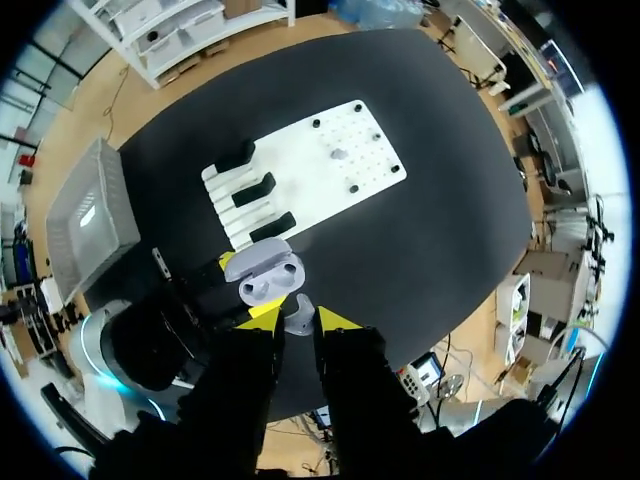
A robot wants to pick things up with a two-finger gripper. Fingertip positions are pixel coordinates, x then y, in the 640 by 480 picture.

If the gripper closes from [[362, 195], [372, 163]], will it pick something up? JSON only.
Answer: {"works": false, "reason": "misses"}

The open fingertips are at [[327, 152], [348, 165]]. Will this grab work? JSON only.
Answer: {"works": true}

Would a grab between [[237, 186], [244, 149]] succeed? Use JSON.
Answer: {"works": false, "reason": "finger_hits_object"}

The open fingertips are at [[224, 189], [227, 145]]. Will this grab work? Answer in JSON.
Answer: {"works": true}

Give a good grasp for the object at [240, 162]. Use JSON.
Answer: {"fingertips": [[232, 149], [244, 173]]}

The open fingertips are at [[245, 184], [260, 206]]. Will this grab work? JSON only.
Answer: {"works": true}

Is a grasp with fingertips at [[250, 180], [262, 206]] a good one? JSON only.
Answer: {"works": true}

